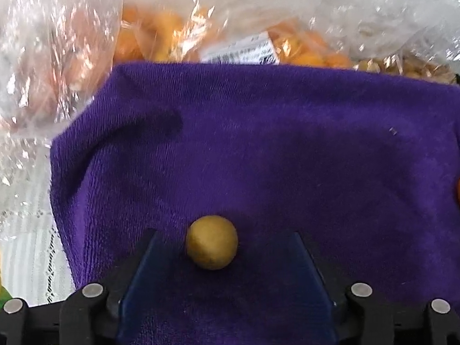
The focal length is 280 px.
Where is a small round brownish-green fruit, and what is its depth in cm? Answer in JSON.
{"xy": [212, 241], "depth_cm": 12.9}
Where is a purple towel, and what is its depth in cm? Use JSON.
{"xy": [353, 160], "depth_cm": 18.9}
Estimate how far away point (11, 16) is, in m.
0.144
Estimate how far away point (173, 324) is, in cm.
11.9
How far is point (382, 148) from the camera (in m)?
0.198
